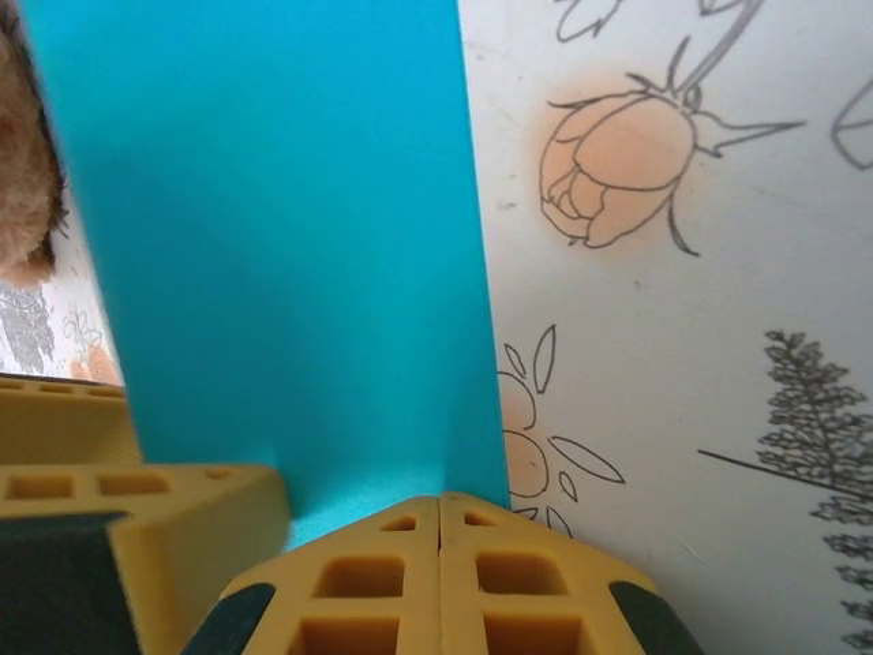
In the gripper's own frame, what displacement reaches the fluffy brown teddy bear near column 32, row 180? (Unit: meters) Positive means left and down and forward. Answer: [0.15, -0.03, 0.13]
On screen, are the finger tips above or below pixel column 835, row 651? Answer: above
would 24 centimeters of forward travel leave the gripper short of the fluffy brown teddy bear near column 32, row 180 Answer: no
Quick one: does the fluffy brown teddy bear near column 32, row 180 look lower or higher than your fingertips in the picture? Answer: higher
